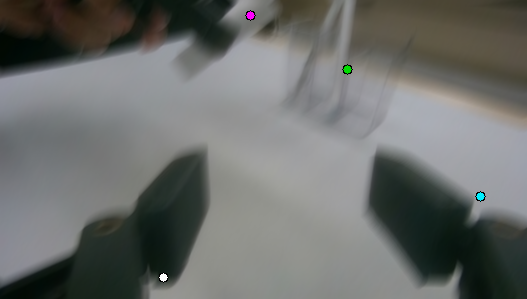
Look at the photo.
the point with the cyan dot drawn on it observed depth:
24 centimeters
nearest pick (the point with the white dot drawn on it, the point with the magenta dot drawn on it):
the point with the white dot drawn on it
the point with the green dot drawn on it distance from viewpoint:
29 centimeters
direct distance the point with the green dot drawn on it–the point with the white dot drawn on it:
28 centimeters
